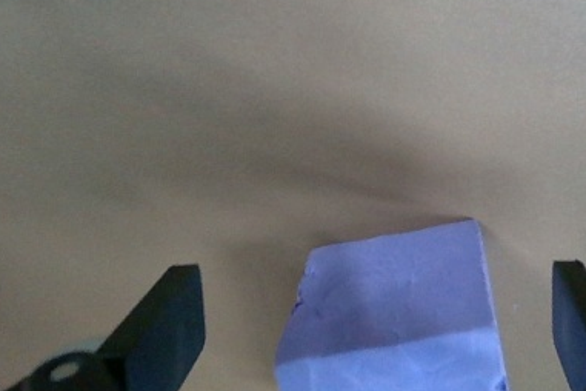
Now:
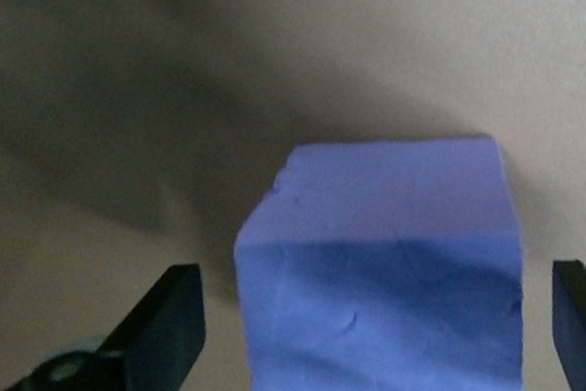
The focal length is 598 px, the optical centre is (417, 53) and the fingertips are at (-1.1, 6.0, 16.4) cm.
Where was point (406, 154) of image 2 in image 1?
[402, 248]
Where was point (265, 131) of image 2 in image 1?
[282, 237]
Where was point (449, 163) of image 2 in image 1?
[438, 255]
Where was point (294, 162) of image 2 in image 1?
[311, 268]
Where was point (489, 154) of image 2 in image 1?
[471, 240]
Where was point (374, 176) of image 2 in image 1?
[377, 277]
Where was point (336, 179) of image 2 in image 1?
[346, 282]
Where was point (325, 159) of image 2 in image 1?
[336, 262]
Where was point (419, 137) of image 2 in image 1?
[412, 227]
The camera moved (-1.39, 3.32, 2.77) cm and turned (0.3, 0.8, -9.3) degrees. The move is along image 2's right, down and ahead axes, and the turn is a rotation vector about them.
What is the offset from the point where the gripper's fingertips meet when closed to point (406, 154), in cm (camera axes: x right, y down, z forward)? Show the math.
In image 1: (402, 248)
Lens distortion: small
Corrected for the turn = (402, 248) rotated by (-0.3, -0.8, 9.3) degrees = (362, 246)
Disparity in y = 246 - 154 = 92 px
Pixels from centre = 246 - 53 = 193 px
Depth = (focal length * move down - pixels from centre * move ahead) / disparity = (598 * 3.32 - 193 * 2.77) / 92 = (1985.36 - 534.61) / 92 = 1450.75 / 92 = 15.8 cm
Right of the camera = (x - centre x) * depth / focal length = (406 - 417) * 15.8 / 598 = -0.3 cm
Down from the camera = (y - centre y) * depth / focal length = (154 - 53) * 15.8 / 598 = 2.7 cm
Offset = (right, down, depth) - fingertips = (-0.3, 2.7, 15.8) - (-1.1, 6.0, 16.4) = (0.8, -3.3, -0.6) cm
Between the fingers? no
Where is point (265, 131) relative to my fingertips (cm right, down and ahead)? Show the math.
In image 1: (282, 237)
Lens distortion: small
Corrected for the turn = (282, 237) rotated by (-0.3, -0.8, 9.3) degrees = (245, 216)
Disparity in y = 216 - 131 = 85 px
Pixels from centre = 216 - 53 = 163 px
Depth = (focal length * move down - pixels from centre * move ahead) / disparity = (598 * 3.32 - 163 * 2.77) / 85 = (1985.36 - 451.51) / 85 = 1533.85 / 85 = 18.0 cm
Right of the camera = (x - centre x) * depth / focal length = (265 - 417) * 18.0 / 598 = -4.6 cm
Down from the camera = (y - centre y) * depth / focal length = (131 - 53) * 18.0 / 598 = 2.3 cm
Offset = (right, down, depth) - fingertips = (-4.6, 2.3, 18.0) - (-1.1, 6.0, 16.4) = (-3.5, -3.7, 1.6) cm
Between the fingers? no
